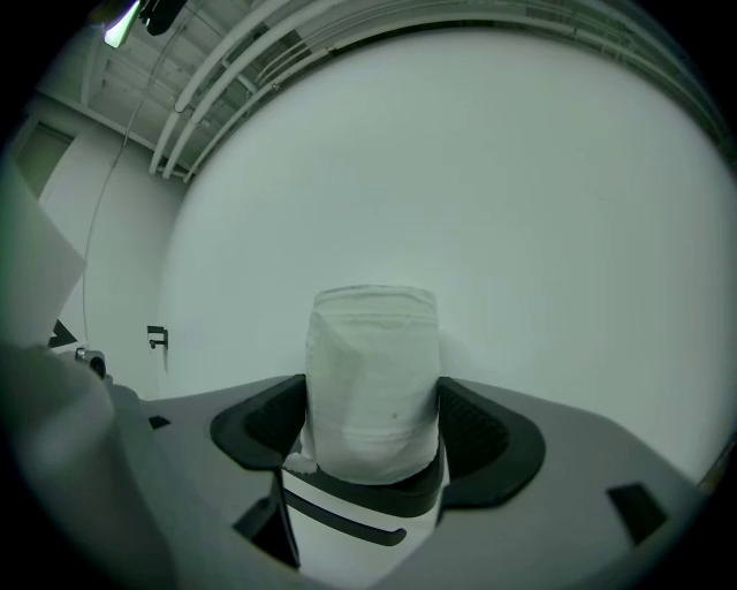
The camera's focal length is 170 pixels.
Depth to point (220, 233), please. (Unit: inches) Round it. Return JSON.
=> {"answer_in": 15}
Could you estimate how far point (415, 142) is from the camera in inches? Round it. Return JSON.
=> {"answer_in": 8}
Range to point (248, 212) in inches? Round it. Return JSON.
=> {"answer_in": 13}
Depth reading at point (278, 226) in inches? Round it. Return JSON.
=> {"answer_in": 11}
How do point (223, 341) and point (531, 261) compare, which is closer to the camera? Return JSON.
=> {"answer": "point (531, 261)"}
From this vantage point, how far off is point (448, 150) in inches? Round it. Return JSON.
=> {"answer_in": 7}
